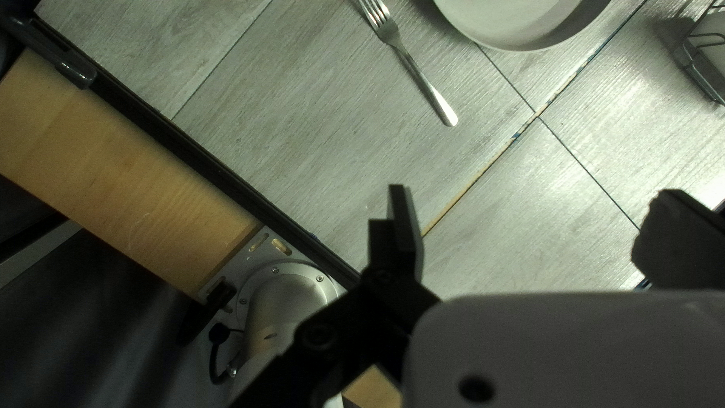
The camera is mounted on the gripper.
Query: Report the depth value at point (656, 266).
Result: 14.0 centimetres.
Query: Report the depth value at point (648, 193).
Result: 55.0 centimetres.
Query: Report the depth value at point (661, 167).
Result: 54.2 centimetres.
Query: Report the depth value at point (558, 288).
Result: 57.3 centimetres.
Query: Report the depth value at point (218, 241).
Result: 48.5 centimetres.
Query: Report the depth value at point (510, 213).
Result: 53.0 centimetres.
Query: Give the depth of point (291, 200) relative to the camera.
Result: 48.3 centimetres.
